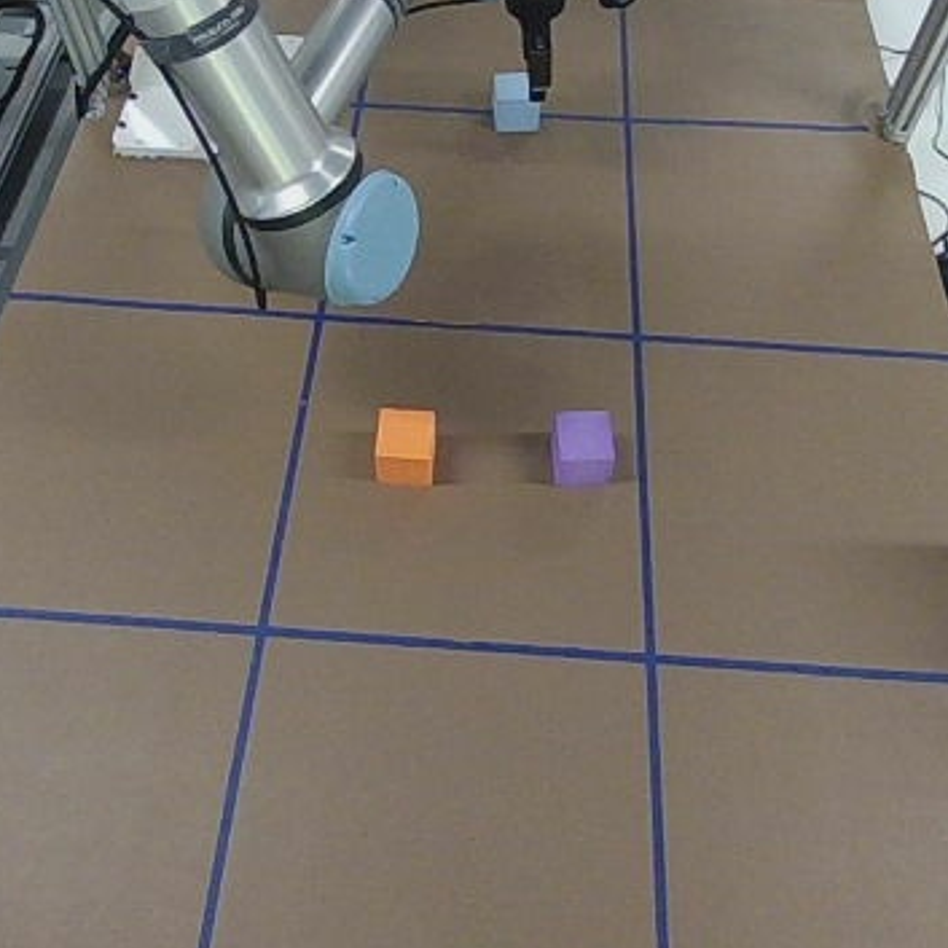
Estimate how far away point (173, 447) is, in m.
1.142
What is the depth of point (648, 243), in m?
1.325
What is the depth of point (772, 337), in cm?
123.6
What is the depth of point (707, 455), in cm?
113.7
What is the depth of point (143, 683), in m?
0.988
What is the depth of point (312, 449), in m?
1.140
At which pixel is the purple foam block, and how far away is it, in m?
(584, 439), 1.082 m
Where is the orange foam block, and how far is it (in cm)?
(406, 439), 107.7 cm
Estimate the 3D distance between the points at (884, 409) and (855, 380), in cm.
4.8
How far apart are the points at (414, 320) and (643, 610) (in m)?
0.450
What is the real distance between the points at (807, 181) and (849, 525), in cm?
52.8
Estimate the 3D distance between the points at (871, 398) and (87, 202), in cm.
104.6
